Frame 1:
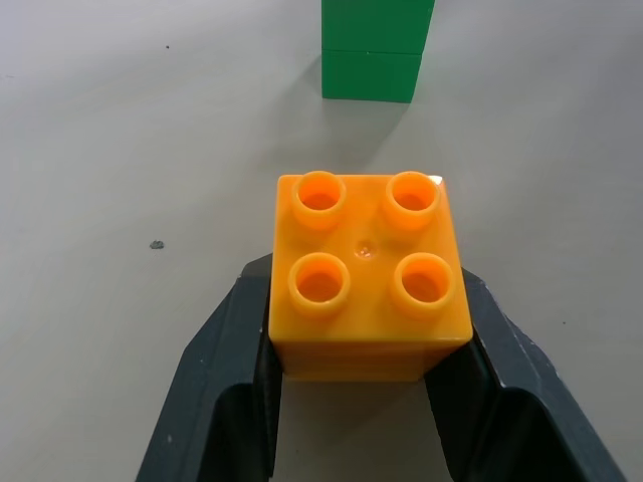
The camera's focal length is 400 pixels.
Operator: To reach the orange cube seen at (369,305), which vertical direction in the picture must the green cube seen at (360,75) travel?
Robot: Down
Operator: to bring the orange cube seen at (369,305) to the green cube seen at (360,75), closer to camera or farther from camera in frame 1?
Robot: Farther
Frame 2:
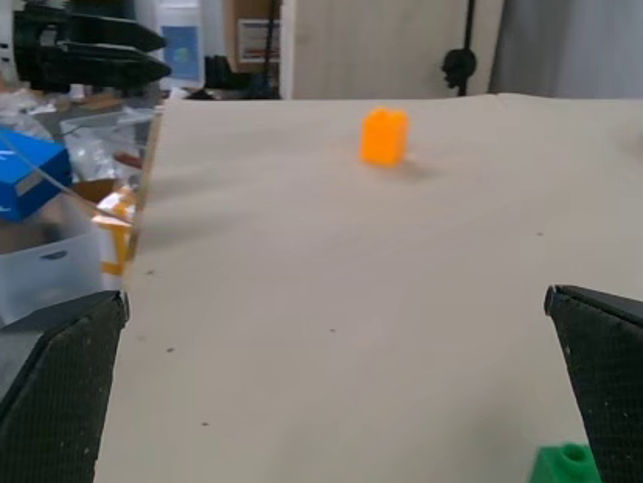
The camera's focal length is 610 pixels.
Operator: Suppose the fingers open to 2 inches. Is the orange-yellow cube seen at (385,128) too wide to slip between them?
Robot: No
